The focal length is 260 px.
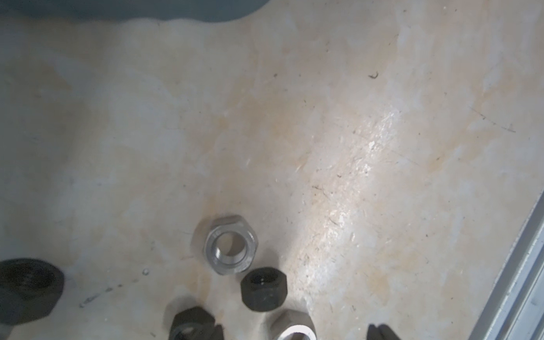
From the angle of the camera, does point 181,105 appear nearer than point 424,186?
Yes

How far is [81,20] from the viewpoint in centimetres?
11.3

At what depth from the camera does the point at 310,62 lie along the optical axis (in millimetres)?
128

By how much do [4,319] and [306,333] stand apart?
125mm

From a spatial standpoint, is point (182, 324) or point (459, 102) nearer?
point (182, 324)

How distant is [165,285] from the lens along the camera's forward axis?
129 mm

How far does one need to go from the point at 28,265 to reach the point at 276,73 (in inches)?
5.20

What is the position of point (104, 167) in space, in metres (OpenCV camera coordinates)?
(-0.073, 0.000, 0.120)

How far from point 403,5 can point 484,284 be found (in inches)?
6.48

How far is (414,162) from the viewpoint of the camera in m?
0.142

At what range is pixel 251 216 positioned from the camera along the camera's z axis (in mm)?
131

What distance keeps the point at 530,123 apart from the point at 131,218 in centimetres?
22.8

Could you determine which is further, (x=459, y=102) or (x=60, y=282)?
(x=459, y=102)

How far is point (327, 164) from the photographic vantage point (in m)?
0.134

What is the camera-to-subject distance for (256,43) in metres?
0.123

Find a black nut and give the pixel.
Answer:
(188, 331)

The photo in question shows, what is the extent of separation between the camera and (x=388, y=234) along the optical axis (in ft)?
0.472

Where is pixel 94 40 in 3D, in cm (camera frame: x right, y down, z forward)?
(-7.2, -4.9, 11.4)
